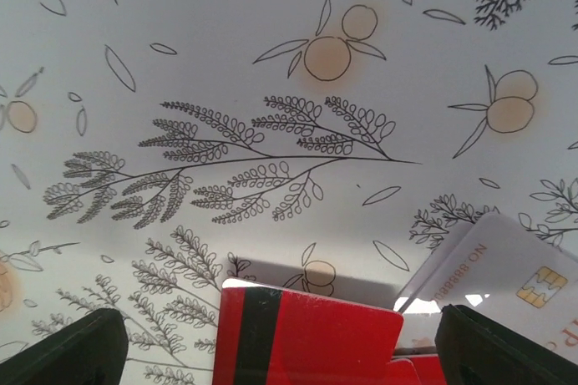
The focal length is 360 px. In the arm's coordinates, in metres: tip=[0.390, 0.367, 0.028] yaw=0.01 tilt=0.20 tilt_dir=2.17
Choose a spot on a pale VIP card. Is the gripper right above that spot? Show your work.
Pale VIP card: pixel (553, 301)
Going straight down, the gripper lands at: (291, 298)
Offset right in the picture ≈ 0.075 m
Offset up in the picture ≈ 0.001 m
Picture right, in the arm's axes = (cos(yaw), sin(yaw)) = (cos(0.01), sin(0.01)) = (1.000, 0.010)
Picture up, in the arm's axes = (-sin(yaw), cos(yaw)) = (-0.010, 1.000)
Move = offset right · picture right + offset up · picture up = 0.075 · (1.000, 0.010) + 0.001 · (-0.010, 1.000) = (0.075, 0.002) m
Goal = tip + move = (0.390, 0.367) + (0.075, 0.002) = (0.465, 0.369) m
Length of the move = √(0.075² + 0.002²) = 0.075 m
Lined up (within 0.02 m)? 0.075 ≥ 0.02, so no
